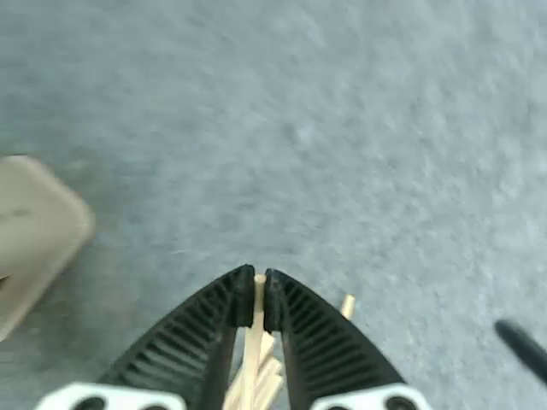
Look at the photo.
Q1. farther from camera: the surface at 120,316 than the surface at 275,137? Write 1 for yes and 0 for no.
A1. 1

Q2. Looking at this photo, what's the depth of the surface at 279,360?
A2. Around 26 centimeters.

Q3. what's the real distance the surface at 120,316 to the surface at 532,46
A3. Around 31 centimeters.

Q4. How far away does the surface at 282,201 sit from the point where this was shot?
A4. Around 24 centimeters.

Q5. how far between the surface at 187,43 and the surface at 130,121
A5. Around 6 centimeters.

